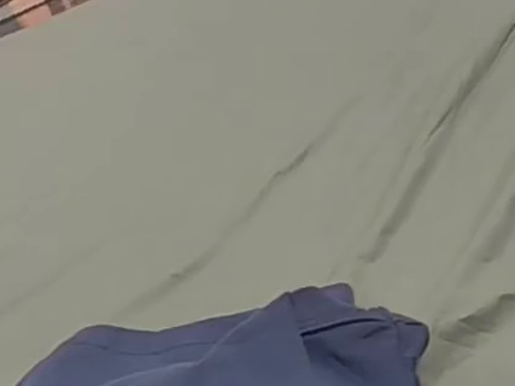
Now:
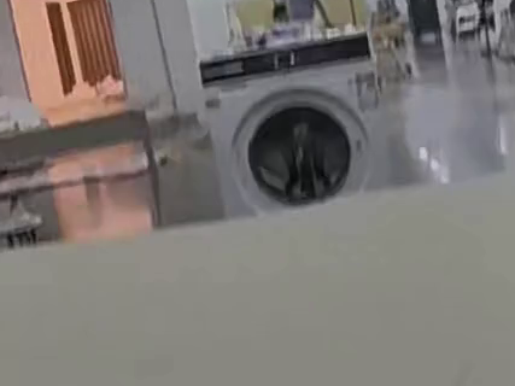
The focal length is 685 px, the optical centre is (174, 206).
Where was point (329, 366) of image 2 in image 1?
[281, 37]
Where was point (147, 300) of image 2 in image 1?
[99, 44]
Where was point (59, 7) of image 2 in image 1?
out of view
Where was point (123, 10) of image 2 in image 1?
out of view
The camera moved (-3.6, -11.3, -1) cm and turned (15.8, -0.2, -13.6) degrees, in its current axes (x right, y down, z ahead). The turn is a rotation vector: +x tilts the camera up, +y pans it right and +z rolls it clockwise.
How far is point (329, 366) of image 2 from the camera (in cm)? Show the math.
Match in image 1: (281, 37)
Lens distortion: too large to triangulate
Depth ≈ 64.9 cm
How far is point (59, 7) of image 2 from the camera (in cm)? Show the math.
Match in image 1: out of view, so can't triangulate
Depth ≈ 758.7 cm
